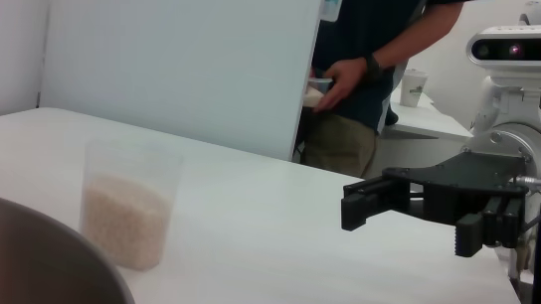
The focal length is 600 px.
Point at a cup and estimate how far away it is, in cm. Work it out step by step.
Pixel: (130, 180)
Opposite edges: (122, 267), (135, 145)
Span in pixels = √((135 − 122)² + (267 − 145)²) = 123 px
Physical span ≈ 8.7 cm
Depth = focal length × physical span / span in pixels = 600 × 8.7 / 123 = 42.4 cm
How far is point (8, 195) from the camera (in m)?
0.521
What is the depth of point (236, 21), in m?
0.816
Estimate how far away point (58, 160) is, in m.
0.640
